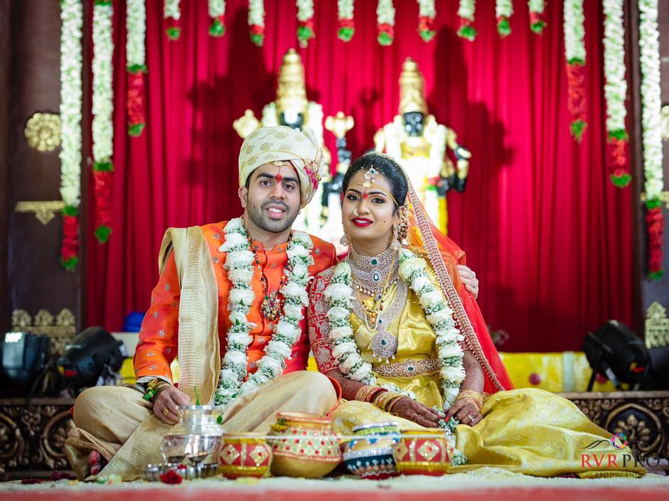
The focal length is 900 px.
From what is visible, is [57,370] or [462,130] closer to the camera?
[57,370]

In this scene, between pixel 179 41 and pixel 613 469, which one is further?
pixel 179 41

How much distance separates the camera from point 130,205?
23.3ft

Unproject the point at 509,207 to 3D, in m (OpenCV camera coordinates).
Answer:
(1.40, -0.35, 7.17)

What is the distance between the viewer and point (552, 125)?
7.17 metres

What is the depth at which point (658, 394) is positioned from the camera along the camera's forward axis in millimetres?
5328

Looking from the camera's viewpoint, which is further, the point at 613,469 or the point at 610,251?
the point at 610,251

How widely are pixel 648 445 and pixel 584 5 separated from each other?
12.1 ft

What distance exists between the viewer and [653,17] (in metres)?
6.58

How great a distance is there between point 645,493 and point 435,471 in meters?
0.81

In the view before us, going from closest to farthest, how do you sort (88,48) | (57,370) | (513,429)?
(513,429), (57,370), (88,48)

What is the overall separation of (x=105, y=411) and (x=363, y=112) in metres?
4.52

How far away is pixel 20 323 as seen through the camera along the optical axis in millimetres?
6278

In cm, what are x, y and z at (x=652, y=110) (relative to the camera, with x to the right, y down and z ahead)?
(229, -101, 646)

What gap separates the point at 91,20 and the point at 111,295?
218 centimetres

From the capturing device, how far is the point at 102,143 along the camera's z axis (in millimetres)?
6859

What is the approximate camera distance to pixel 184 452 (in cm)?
252

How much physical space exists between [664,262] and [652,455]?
163cm

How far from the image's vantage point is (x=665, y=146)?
648 centimetres

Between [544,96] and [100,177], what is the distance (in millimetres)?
3560

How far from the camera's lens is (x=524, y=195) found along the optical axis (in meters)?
7.16

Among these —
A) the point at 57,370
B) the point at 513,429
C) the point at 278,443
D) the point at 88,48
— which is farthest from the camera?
the point at 88,48

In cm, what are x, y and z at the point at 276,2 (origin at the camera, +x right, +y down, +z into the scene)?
(-48, -204, 737)
